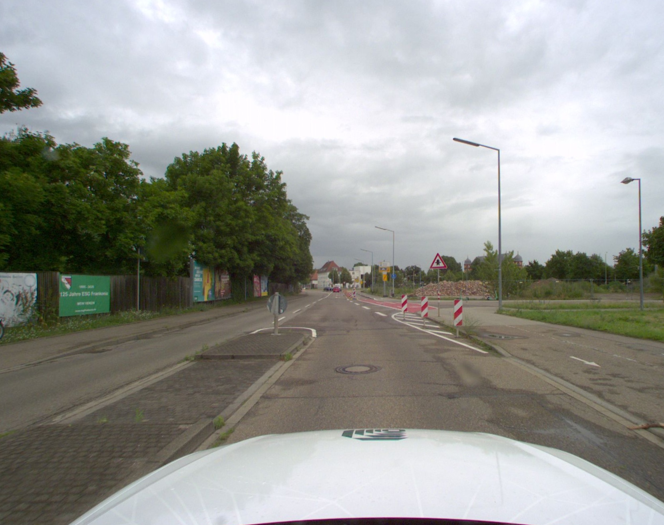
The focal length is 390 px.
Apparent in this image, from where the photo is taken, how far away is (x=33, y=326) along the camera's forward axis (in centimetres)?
1358

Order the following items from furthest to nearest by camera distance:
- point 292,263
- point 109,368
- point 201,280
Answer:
point 292,263, point 201,280, point 109,368

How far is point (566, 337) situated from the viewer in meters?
9.68

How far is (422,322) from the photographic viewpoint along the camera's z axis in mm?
15596

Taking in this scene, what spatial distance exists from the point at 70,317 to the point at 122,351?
6.50m

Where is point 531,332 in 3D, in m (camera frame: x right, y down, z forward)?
(5.94, 2.03, 10.89)

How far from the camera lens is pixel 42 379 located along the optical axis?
23.3 ft

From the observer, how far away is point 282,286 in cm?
6024

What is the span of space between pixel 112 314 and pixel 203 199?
11.2m

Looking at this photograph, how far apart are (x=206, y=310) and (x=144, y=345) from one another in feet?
41.4

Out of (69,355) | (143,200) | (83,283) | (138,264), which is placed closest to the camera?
(69,355)

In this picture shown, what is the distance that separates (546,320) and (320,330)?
8.46 meters

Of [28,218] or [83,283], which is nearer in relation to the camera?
[28,218]

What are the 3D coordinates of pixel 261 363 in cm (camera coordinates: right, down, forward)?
(-136, 201, 783)

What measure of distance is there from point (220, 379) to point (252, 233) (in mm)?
26064

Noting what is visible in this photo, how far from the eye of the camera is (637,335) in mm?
9269

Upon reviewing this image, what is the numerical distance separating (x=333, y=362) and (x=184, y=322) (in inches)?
442

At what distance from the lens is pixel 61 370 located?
25.5 feet

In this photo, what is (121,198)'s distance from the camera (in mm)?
18542

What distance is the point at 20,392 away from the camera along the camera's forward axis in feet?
20.4

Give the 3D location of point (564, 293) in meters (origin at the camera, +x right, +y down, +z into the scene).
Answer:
(23.69, 3.06, 37.19)

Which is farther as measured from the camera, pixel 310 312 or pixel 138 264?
pixel 310 312

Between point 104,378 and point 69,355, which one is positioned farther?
point 69,355
